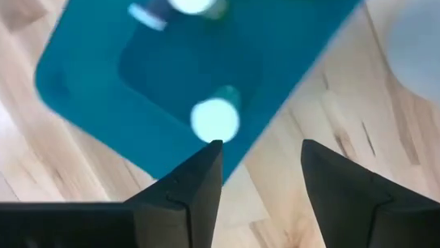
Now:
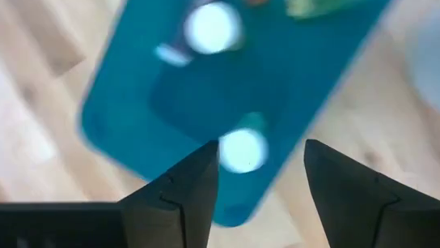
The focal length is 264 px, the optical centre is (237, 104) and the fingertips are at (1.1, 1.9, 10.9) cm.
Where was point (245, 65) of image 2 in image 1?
[224, 34]
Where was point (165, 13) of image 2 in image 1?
out of view
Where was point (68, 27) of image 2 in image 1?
out of view
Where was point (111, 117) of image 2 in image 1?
[73, 77]
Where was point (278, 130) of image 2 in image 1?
[253, 104]
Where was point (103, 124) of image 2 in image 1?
[62, 85]
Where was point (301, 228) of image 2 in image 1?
[268, 203]
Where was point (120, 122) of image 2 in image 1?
[84, 85]
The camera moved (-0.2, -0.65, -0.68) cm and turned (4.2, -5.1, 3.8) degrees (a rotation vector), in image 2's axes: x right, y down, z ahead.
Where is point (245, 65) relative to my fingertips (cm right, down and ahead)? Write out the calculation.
Same point in image 1: (224, 34)
Lens distortion: small
Without the rotation = (224, 34) rotated by (-4.2, 5.1, -3.8) degrees = (244, 55)
Parallax in y = 55 - 65 = -10 px
Pixels from centre = 55 - 104 = -49 px
Depth = (focal length * move down - pixels from centre * move ahead) / parallax = (264 * (-0.65) - (-49) * (-0.68)) / (-10) = (-171.6 - 33.32) / (-10) = -204.92 / (-10) = 20.5 cm
Right of the camera = (x - centre x) * depth / focal length = (245 - 237) * 20.5 / 264 = 0.6 cm
Down from the camera = (y - centre y) * depth / focal length = (65 - 104) * 20.5 / 264 = -3.0 cm
Offset = (right, down, depth) - fingertips = (0.6, -3.0, 20.5) - (1.1, 1.9, 10.9) = (-0.5, -4.9, 9.6) cm
Between the fingers? no
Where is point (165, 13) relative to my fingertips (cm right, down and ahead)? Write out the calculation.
Same point in image 1: out of view, so can't triangulate
Depth: about 17.9 cm
Right of the camera = (x - centre x) * depth / focal length = (165 - 237) * 17.9 / 264 = -4.9 cm
Down from the camera = (y - centre y) * depth / focal length = (13 - 104) * 17.9 / 264 = -6.2 cm
Offset = (right, down, depth) - fingertips = (-4.9, -6.2, 17.9) - (1.1, 1.9, 10.9) = (-6.0, -8.1, 7.0) cm
Between the fingers? no
